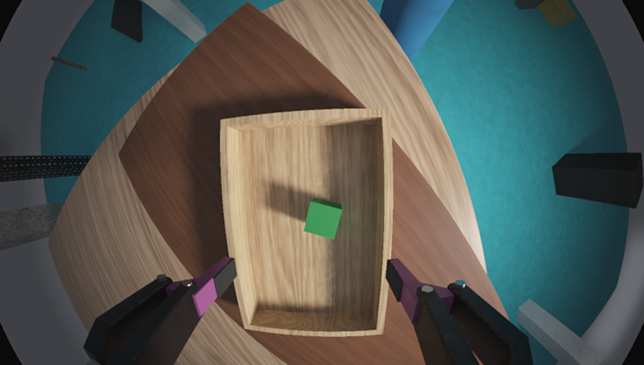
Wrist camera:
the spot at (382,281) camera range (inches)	6.8
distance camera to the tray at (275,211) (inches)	8.1
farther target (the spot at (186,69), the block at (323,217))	spot at (186,69)
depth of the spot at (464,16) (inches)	39.6
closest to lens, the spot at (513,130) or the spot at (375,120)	spot at (375,120)
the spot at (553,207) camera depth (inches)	41.1
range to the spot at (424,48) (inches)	41.7
